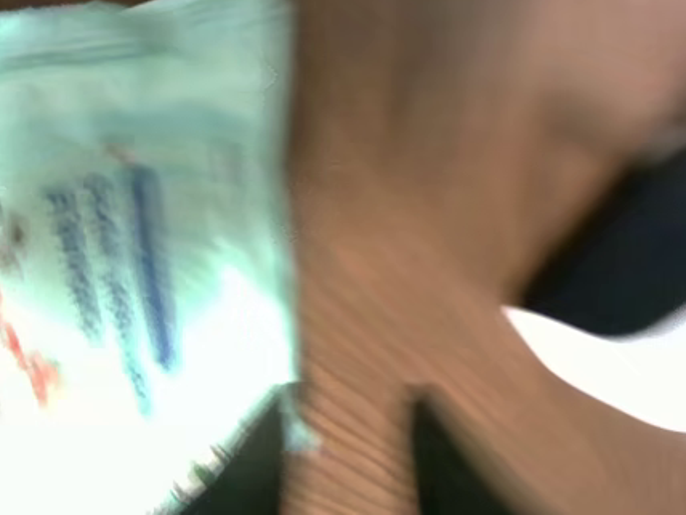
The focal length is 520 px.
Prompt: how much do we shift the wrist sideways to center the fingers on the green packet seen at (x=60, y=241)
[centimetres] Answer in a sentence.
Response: The side-to-side move that centers the gripper on the green packet seen at (x=60, y=241) is 4.5 centimetres to the left.

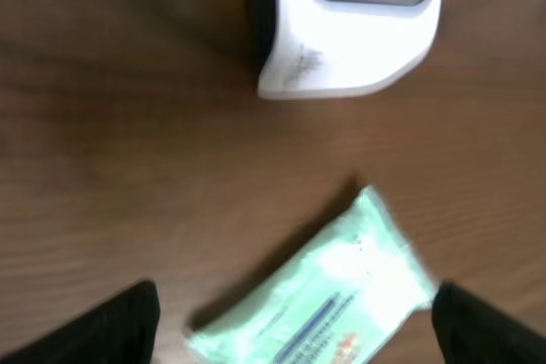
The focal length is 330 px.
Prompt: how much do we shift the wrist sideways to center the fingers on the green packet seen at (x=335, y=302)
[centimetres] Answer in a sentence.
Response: The side-to-side move that centers the gripper on the green packet seen at (x=335, y=302) is 2.3 centimetres to the right.

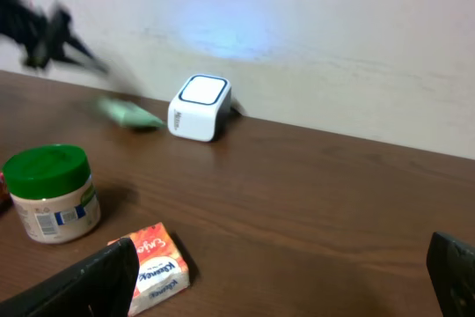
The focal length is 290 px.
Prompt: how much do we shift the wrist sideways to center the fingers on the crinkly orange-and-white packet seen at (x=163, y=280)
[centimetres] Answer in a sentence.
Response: The side-to-side move that centers the gripper on the crinkly orange-and-white packet seen at (x=163, y=280) is 9.7 centimetres to the left.

